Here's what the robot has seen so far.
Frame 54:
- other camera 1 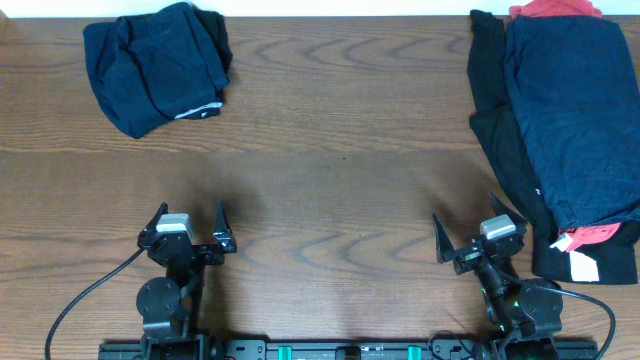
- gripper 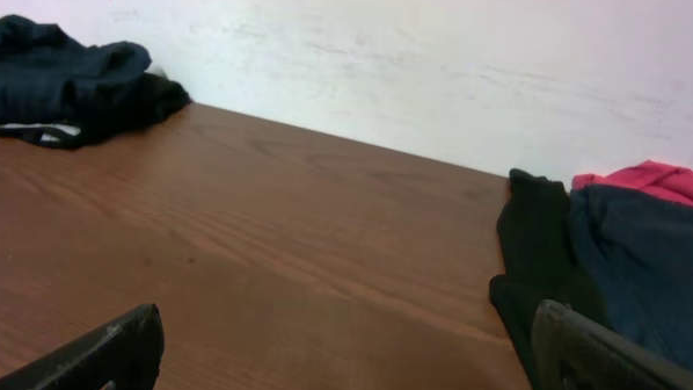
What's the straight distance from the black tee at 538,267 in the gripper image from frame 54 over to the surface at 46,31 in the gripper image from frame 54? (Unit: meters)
0.763 m
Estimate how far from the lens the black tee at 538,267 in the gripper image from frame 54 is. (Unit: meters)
0.387 m
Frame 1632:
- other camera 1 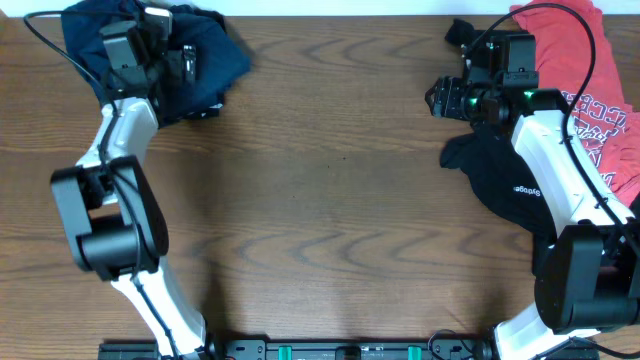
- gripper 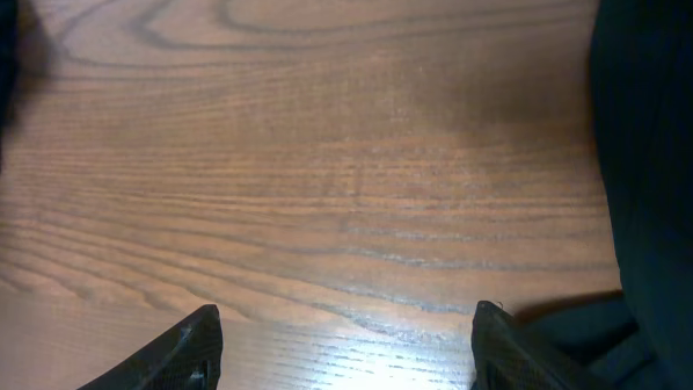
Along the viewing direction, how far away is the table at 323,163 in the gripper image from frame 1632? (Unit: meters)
0.261 m
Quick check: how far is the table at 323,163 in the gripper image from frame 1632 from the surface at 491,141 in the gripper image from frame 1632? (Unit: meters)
0.109 m
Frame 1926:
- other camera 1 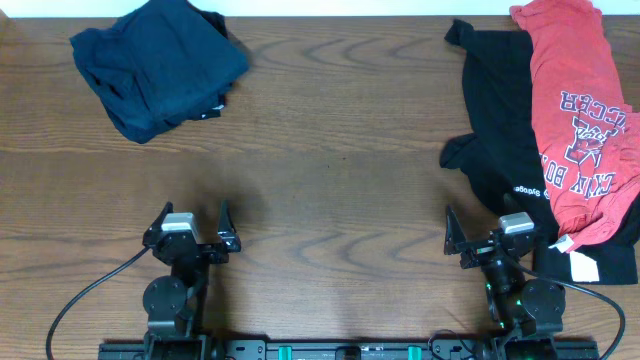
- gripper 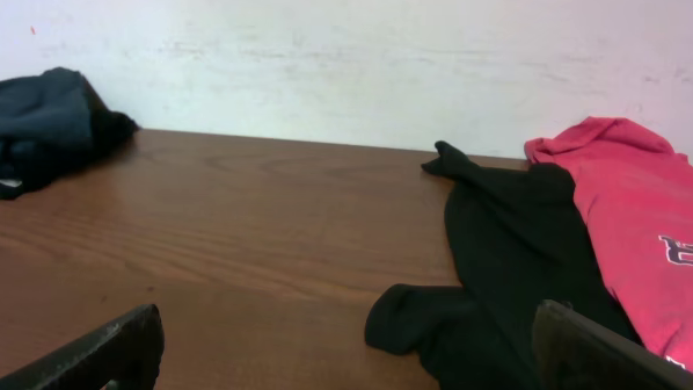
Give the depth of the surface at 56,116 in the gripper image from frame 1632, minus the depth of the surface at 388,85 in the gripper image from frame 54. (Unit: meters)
-0.207 m
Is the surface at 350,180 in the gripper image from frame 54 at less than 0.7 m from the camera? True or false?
true
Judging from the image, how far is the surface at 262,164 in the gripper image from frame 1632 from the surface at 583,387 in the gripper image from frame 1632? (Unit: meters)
0.245 m
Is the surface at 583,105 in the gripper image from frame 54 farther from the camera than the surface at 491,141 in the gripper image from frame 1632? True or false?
true
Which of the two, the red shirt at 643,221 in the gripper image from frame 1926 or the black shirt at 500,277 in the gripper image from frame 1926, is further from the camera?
the red shirt
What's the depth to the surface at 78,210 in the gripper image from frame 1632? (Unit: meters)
0.341 m
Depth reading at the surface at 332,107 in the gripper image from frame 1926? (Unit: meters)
0.594 m
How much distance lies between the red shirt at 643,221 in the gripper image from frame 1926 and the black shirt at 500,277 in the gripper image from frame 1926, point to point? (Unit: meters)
0.195 m
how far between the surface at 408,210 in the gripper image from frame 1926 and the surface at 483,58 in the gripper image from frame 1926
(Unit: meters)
0.245 m
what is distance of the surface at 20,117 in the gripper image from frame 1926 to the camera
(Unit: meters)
0.464 m
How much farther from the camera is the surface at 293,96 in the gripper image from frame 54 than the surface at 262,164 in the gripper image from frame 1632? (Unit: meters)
0.357 m
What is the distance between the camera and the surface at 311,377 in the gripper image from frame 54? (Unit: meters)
0.266 m
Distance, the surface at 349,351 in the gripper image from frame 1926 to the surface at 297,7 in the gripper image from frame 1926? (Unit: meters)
0.459 m
